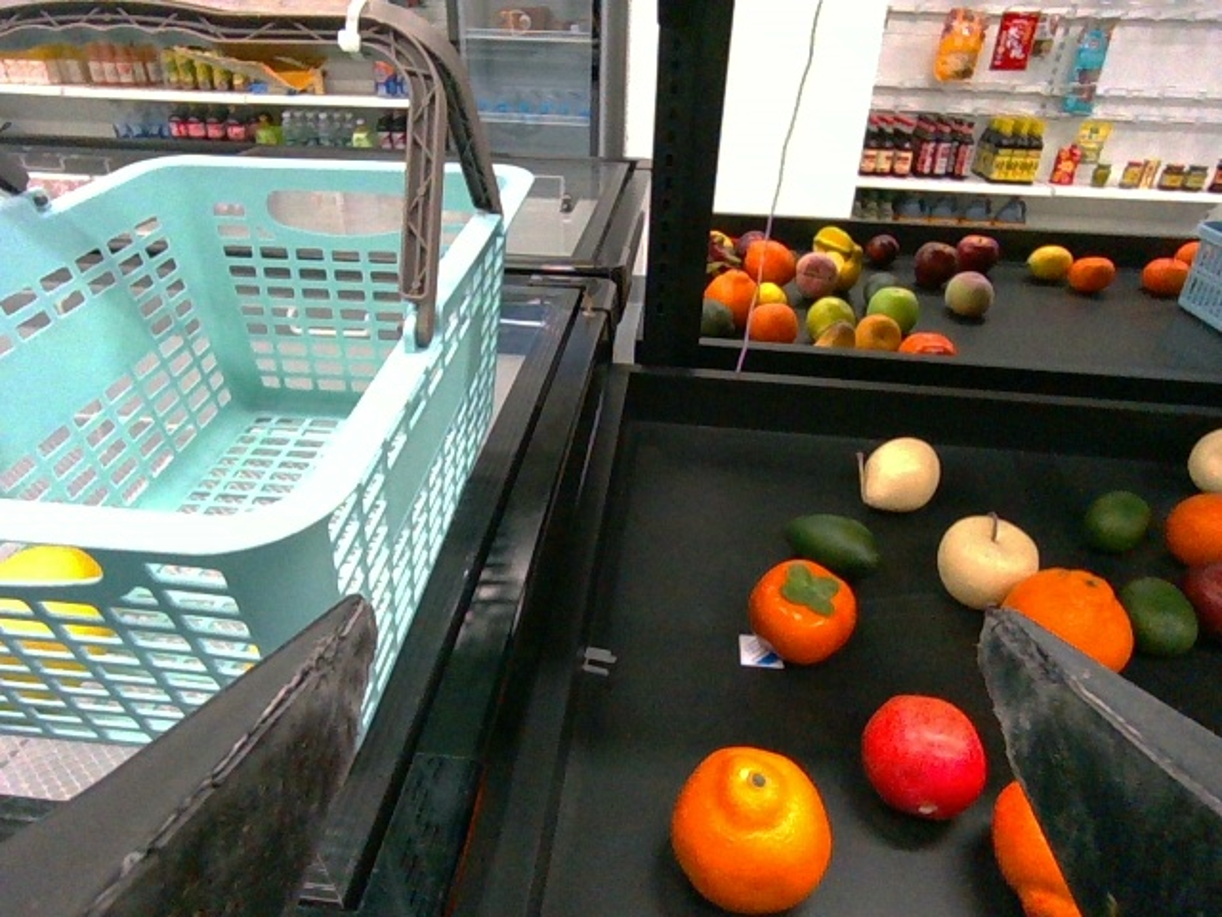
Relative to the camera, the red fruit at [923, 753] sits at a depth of 19.7 in.
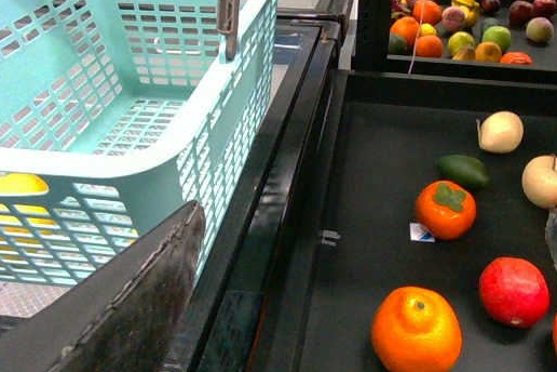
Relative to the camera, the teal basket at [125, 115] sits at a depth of 22.6 in.
